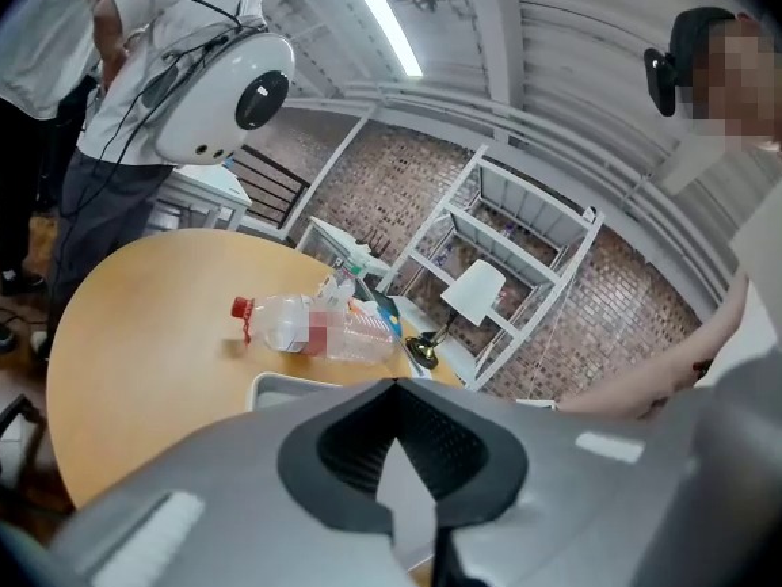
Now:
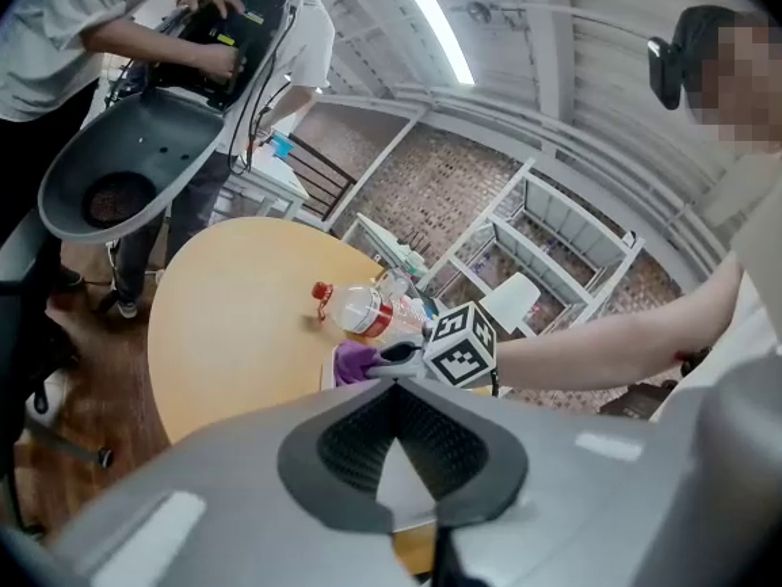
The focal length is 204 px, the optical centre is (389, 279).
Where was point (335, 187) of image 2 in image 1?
[289, 193]
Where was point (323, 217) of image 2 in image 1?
[278, 225]
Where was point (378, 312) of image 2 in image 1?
[311, 326]
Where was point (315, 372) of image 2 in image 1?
[236, 404]
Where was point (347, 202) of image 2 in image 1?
[302, 207]
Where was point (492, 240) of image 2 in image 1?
[452, 231]
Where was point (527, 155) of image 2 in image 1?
[480, 143]
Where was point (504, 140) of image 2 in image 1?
[456, 130]
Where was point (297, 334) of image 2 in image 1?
[216, 362]
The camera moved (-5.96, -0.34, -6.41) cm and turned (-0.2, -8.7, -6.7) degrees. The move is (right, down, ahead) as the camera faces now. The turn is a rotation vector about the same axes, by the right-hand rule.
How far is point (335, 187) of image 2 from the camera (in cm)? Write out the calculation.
In image 1: (289, 193)
Lens distortion: too large to triangulate
Depth ≈ 304.4 cm
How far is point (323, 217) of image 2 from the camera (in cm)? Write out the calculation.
In image 1: (278, 225)
Lens distortion: too large to triangulate
Depth ≈ 316.0 cm
